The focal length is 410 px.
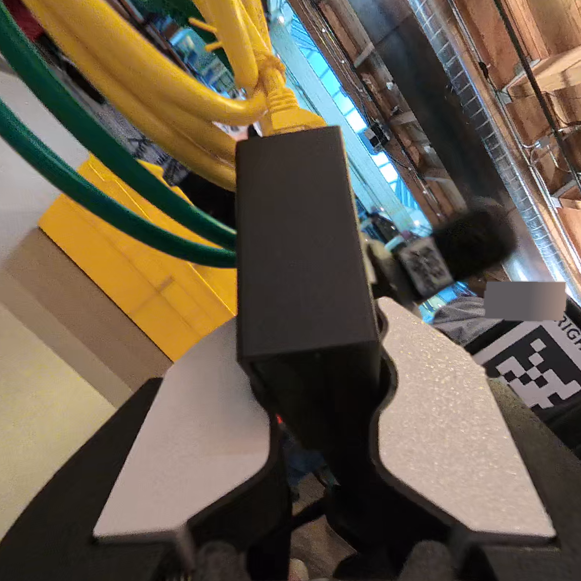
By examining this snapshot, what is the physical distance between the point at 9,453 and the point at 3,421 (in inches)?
0.94

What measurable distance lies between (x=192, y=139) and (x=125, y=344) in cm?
37.4

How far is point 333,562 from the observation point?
65.23 inches

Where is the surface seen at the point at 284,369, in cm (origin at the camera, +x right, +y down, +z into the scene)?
(-0.1, 1.6, 7.8)

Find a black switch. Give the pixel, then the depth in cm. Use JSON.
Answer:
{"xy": [299, 244], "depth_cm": 8.5}

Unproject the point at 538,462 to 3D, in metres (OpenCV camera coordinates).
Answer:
(0.045, 0.031, 0.065)

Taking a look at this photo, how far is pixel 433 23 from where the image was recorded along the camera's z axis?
361.7 centimetres

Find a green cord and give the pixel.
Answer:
(3, 110)

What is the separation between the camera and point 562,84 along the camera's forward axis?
322.8cm

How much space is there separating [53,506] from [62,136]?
0.774 metres

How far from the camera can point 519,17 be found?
12.422 ft

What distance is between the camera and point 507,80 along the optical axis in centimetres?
409.1

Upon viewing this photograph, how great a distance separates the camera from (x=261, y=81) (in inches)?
4.61

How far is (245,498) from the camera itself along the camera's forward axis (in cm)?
6.5

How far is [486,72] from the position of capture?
3900 millimetres

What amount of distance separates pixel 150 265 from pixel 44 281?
0.099 metres
